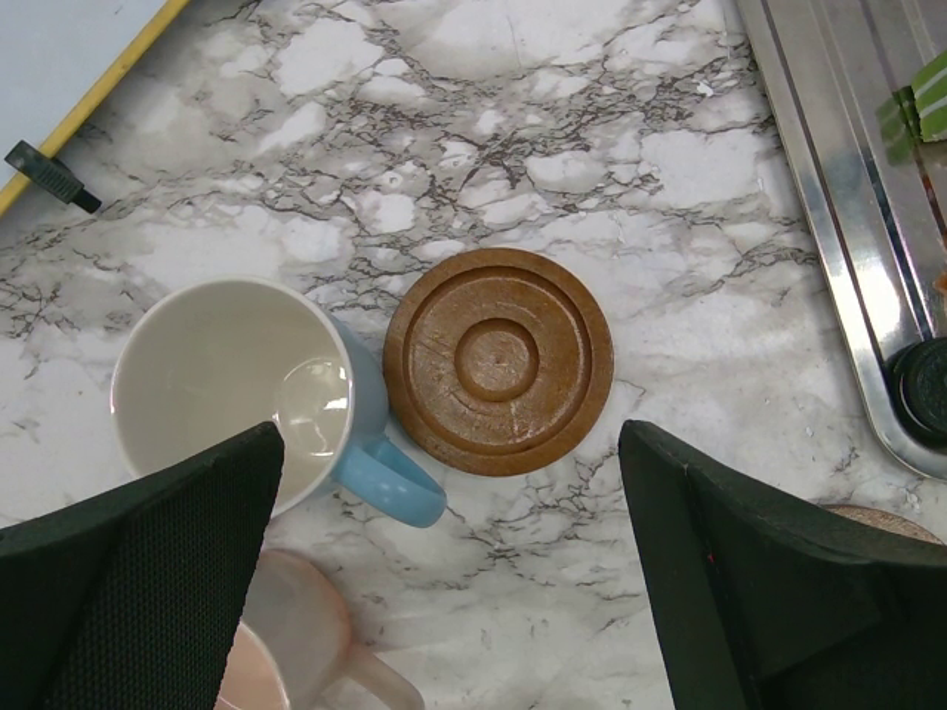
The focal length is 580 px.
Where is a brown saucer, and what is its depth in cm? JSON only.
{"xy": [497, 343], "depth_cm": 28.1}
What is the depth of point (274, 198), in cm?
30.4
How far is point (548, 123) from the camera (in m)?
0.299
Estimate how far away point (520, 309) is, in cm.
28.0
